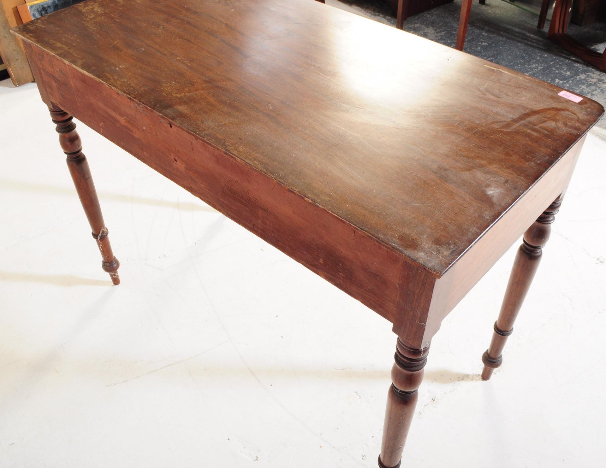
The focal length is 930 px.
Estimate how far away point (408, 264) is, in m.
1.699
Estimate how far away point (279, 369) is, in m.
2.481
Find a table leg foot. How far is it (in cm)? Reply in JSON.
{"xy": [518, 286], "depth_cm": 218.2}
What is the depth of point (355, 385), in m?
2.436
